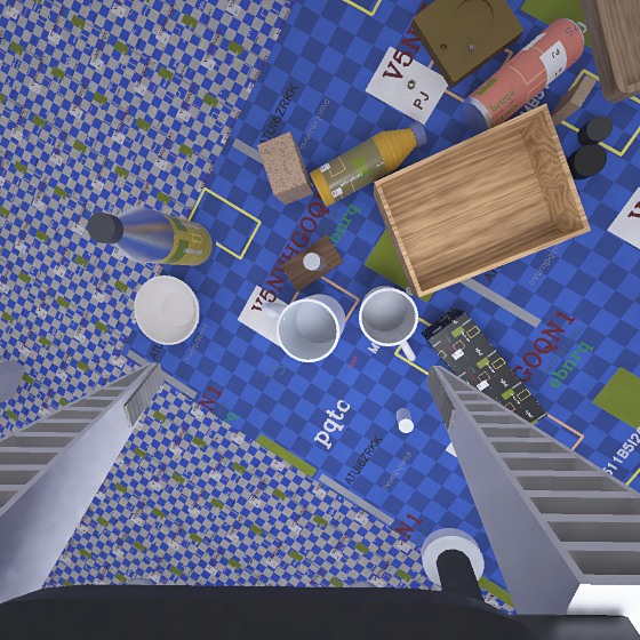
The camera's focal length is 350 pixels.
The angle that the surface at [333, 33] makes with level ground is 0 degrees.
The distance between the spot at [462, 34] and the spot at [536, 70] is 0.109 m.
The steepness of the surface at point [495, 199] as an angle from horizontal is 0 degrees.
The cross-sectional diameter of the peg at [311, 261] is 0.022 m.
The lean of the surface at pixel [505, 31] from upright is 90 degrees.
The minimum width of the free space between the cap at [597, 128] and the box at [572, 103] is 0.028 m.
